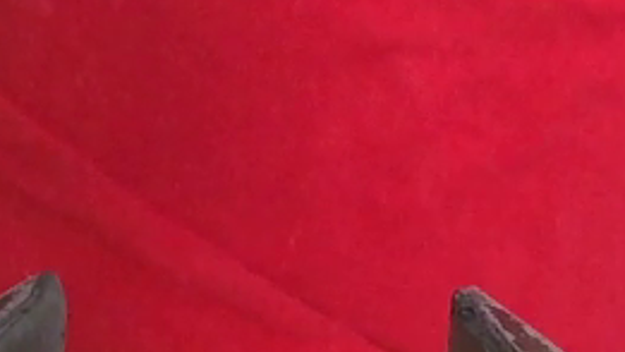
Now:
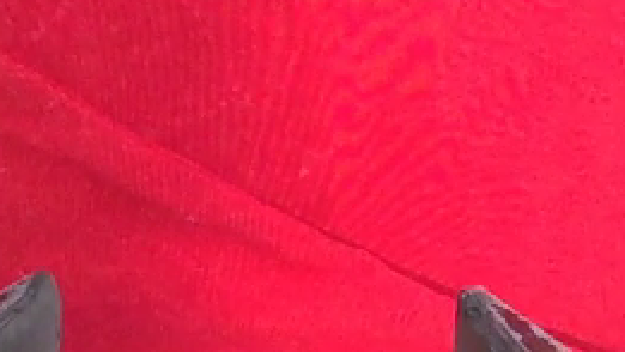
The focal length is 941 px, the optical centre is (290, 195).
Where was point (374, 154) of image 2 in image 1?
[357, 230]
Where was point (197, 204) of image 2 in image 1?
[191, 267]
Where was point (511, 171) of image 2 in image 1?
[481, 254]
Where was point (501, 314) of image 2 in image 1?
on the gripper
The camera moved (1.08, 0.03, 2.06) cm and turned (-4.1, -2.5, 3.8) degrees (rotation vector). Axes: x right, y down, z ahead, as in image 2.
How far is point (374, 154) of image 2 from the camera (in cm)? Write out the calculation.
Same point in image 1: (357, 230)
Lens distortion: small
Without the rotation = (357, 230) rotated by (4.1, 2.5, -3.8) degrees = (398, 157)
Disparity in x = 398 - 374 = 24 px
Pixels from centre = 398 - 290 = 108 px
Depth = (focal length · move right - pixels from centre · move ahead) / disparity = (941 · 1.08 - 108 · 2.06) / 24 = (1016.28 - 222.48) / 24 = 793.8 / 24 = 33.1 cm
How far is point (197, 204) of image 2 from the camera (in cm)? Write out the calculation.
Same point in image 1: (191, 267)
Lens distortion: small
Without the rotation = (191, 267) rotated by (4.1, 2.5, -3.8) degrees = (235, 204)
Disparity in x = 235 - 197 = 38 px
Pixels from centre = 235 - 290 = -55 px
Depth = (focal length · move right - pixels from centre · move ahead) / disparity = (941 · 1.08 - (-55) · 2.06) / 38 = (1016.28 - (-113.3)) / 38 = 1129.58 / 38 = 29.7 cm
